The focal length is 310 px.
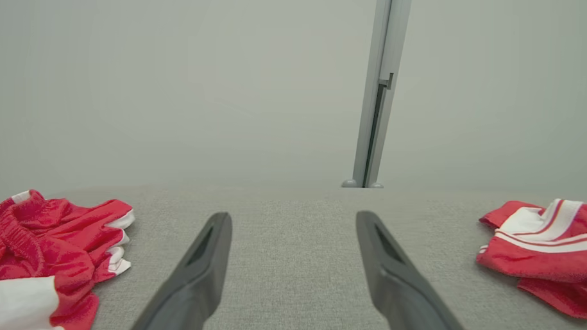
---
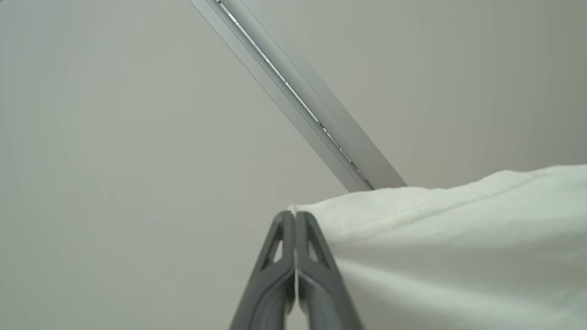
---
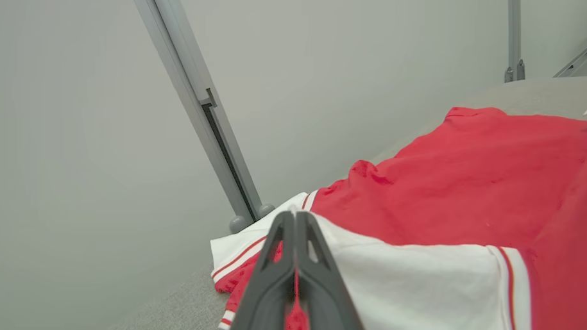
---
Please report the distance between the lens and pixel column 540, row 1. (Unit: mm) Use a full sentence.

Along the camera's viewing axis, pixel column 540, row 1 is 1053 millimetres out.

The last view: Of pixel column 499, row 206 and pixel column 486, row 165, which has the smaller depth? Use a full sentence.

For pixel column 499, row 206 versus pixel column 486, row 165, closer to the camera is pixel column 499, row 206.

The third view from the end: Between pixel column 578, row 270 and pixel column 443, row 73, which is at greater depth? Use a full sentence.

Between pixel column 578, row 270 and pixel column 443, row 73, the more distant from the lens is pixel column 443, row 73.

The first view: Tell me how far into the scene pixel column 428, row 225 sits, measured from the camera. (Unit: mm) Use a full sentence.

Seen from the camera, pixel column 428, row 225 lies at a depth of 352 millimetres.

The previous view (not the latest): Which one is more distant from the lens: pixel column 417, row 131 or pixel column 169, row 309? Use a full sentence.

Between pixel column 417, row 131 and pixel column 169, row 309, the object deeper in the scene is pixel column 417, row 131.

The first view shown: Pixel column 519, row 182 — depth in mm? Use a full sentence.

The camera is separated from pixel column 519, row 182 by 775 millimetres.

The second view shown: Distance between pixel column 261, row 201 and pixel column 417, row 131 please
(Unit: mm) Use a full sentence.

The vector from pixel column 261, row 201 to pixel column 417, row 131 has a length of 245 millimetres.

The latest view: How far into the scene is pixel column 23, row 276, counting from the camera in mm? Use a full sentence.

Relative to the camera, pixel column 23, row 276 sits at a depth of 472 millimetres.

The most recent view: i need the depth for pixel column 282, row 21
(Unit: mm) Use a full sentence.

From the lens, pixel column 282, row 21 is about 624 millimetres away.

